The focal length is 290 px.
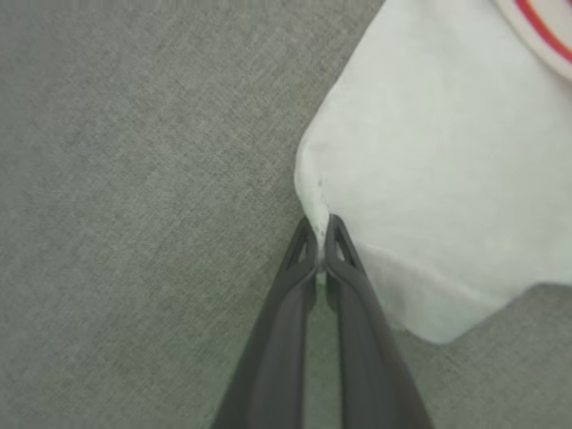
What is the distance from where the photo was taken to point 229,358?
118mm

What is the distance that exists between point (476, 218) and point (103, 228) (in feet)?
0.467

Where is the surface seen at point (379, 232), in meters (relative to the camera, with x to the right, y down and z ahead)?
(0.034, 0.006, 0.103)

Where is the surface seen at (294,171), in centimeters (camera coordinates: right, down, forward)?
(0.3, -1.6, 10.5)

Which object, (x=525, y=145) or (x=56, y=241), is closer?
(x=525, y=145)

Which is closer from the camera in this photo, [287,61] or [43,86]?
[287,61]

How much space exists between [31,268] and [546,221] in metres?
0.204

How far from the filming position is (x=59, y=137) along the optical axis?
4.84 inches

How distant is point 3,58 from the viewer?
130mm

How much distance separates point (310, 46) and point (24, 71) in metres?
0.124

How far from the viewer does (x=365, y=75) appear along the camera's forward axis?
0.098 metres

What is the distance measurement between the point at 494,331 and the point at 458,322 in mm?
14

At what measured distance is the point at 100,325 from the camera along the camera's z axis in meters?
0.127

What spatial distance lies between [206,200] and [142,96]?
0.156ft

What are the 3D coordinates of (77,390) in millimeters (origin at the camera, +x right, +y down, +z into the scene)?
(-92, 78, 133)

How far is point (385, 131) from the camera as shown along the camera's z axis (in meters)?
0.100

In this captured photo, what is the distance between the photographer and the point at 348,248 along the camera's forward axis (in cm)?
8.7

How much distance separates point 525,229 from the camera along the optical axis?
0.307 ft

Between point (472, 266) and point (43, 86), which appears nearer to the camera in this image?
point (472, 266)

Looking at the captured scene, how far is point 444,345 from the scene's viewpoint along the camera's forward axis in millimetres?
104

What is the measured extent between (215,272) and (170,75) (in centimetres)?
7.7
